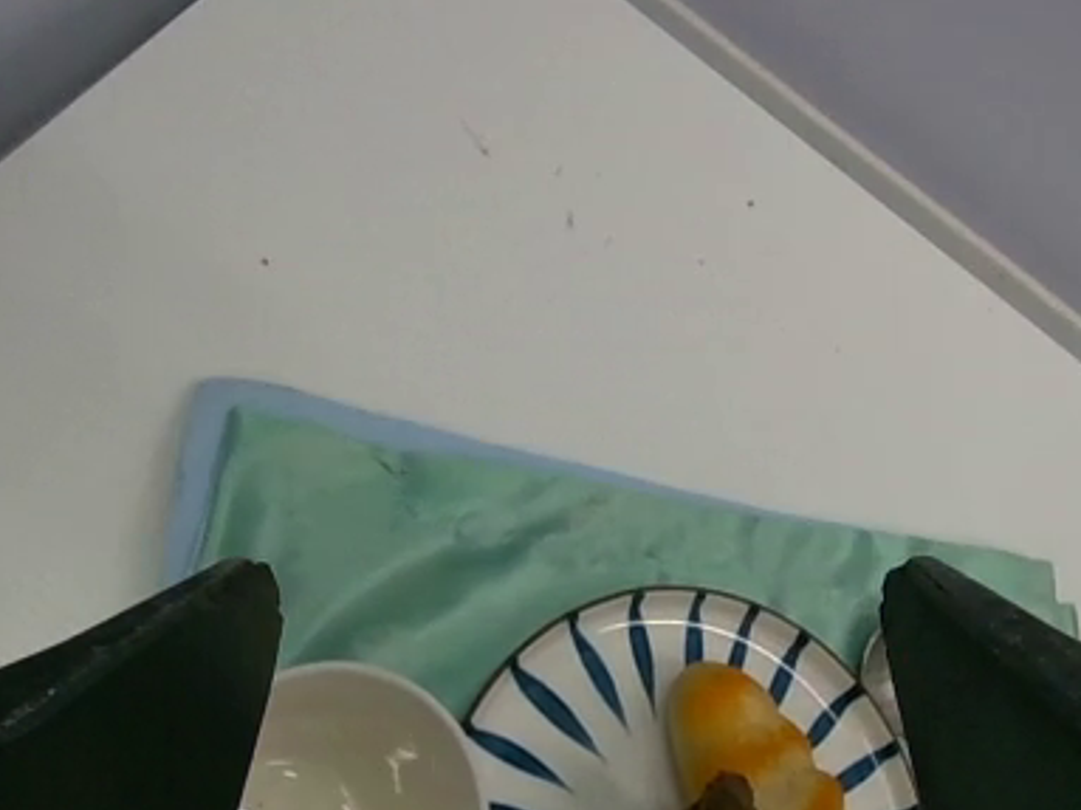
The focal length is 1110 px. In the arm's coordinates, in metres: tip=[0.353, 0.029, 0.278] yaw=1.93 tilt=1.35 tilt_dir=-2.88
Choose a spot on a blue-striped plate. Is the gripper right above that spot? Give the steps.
Blue-striped plate: at (568, 738)
Spot straight below the gripper: (316, 802)
Offset right in the image ≈ 0.091 m
Offset up in the image ≈ 0.031 m
Image right, in the arm's axes = (cos(yaw), sin(yaw)) = (cos(1.93), sin(1.93)) = (-0.352, 0.936)
Image up, in the arm's axes = (-sin(yaw), cos(yaw)) = (-0.936, -0.352)
Move = offset right · image right + offset up · image up = 0.091 · (-0.352, 0.936) + 0.031 · (-0.936, -0.352) = (-0.061, 0.074) m
New position = tip + move = (0.353, 0.029) + (-0.061, 0.074) = (0.292, 0.103) m
Distance to move = √((-0.061)² + 0.074²) = 0.096 m
Lined up (within 0.02 m)? 0.096 ≥ 0.02, so no
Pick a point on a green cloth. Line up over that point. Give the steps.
Green cloth: at (424, 563)
Spot straight below the gripper: (316, 802)
Offset right in the image ≈ 0.032 m
Offset up in the image ≈ 0.089 m
Image right, in the arm's axes = (cos(yaw), sin(yaw)) = (cos(1.93), sin(1.93)) = (-0.352, 0.936)
Image up, in the arm's axes = (-sin(yaw), cos(yaw)) = (-0.936, -0.352)
Move = offset right · image right + offset up · image up = 0.032 · (-0.352, 0.936) + 0.089 · (-0.936, -0.352) = (-0.095, -0.001) m
New position = tip + move = (0.353, 0.029) + (-0.095, -0.001) = (0.258, 0.028) m
Distance to move = √((-0.095)² + (-0.001)²) = 0.095 m
Lined up before moving (within 0.02 m)? 0.095 ≥ 0.02, so no
